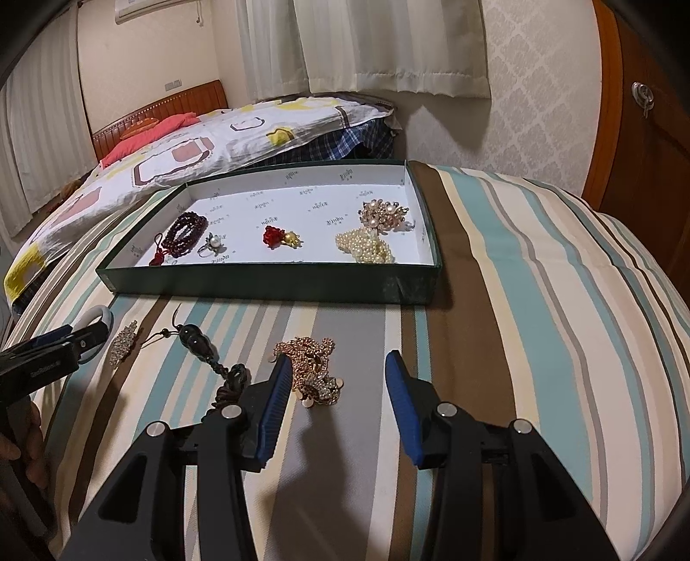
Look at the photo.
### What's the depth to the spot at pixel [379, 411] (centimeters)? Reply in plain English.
The depth of the spot at pixel [379, 411] is 12.8 cm.

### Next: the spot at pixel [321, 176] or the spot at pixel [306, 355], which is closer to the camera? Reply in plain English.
Comparing the spot at pixel [321, 176] and the spot at pixel [306, 355], the smaller distance from the camera belongs to the spot at pixel [306, 355].

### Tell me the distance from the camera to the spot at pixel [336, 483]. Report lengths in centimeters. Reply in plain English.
The estimated depth of the spot at pixel [336, 483] from the camera is 10.2 cm.

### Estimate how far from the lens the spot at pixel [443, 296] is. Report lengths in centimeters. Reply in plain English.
The estimated depth of the spot at pixel [443, 296] from the camera is 17.7 cm.

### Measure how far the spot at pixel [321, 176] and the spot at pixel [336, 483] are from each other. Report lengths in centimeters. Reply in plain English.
The spot at pixel [321, 176] and the spot at pixel [336, 483] sit about 32.7 cm from each other.

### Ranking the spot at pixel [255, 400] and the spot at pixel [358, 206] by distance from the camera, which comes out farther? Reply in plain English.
Ranking the spot at pixel [255, 400] and the spot at pixel [358, 206] by depth, the farther comes out as the spot at pixel [358, 206].

